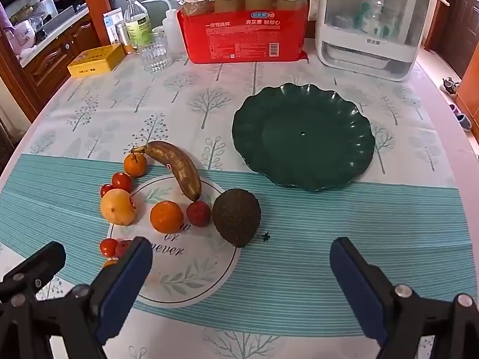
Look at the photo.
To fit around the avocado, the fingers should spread 6.3 cm.
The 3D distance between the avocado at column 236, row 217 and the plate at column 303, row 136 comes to 20.0 cm.
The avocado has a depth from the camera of 28.7 cm.
